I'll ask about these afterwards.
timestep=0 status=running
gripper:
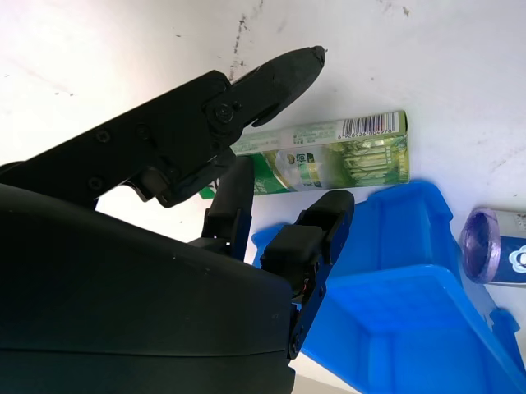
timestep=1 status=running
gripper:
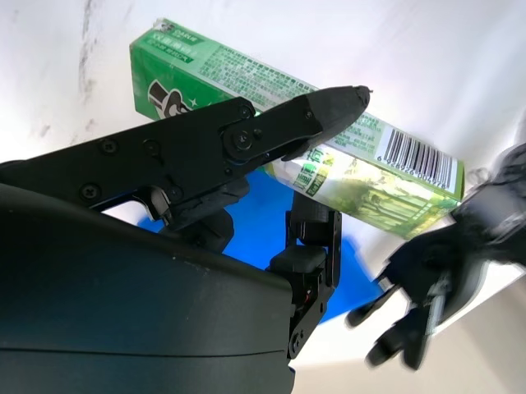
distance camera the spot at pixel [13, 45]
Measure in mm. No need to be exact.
About 185 mm.
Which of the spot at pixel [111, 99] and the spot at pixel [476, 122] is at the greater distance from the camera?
The spot at pixel [476, 122].
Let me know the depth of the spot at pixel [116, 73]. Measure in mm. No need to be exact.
About 209 mm.
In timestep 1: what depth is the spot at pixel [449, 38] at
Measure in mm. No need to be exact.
About 245 mm.
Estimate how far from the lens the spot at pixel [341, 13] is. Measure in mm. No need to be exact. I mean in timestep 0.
About 153 mm.
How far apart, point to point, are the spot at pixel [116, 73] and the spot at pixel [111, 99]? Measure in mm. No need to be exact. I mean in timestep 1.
About 20 mm.
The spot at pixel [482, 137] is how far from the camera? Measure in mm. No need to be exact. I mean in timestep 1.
About 331 mm.
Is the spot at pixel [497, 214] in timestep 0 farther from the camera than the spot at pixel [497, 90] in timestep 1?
No.
